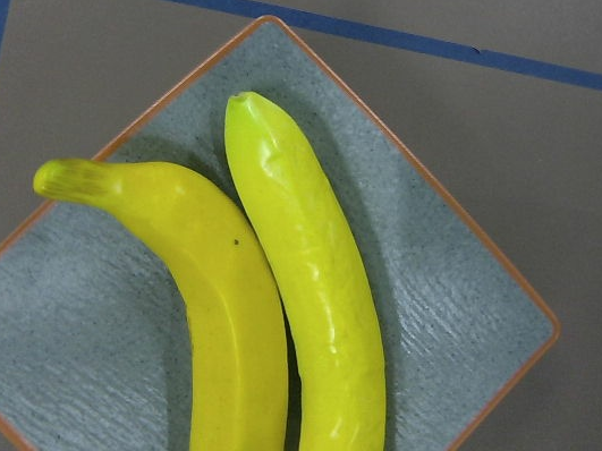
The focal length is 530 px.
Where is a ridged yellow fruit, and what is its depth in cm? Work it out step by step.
Pixel: (289, 201)
Endpoints: (277, 280), (361, 259)
Apparent span = sqrt((361 - 277)**2 + (280 - 259)**2) = 87 px
Actual span ~ 3.9 cm
Depth = focal length * actual span / apparent span = 530 * 3.9 / 87 = 23.8 cm
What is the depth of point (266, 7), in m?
0.306
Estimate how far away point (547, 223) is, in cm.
32.6
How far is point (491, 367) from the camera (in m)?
0.255
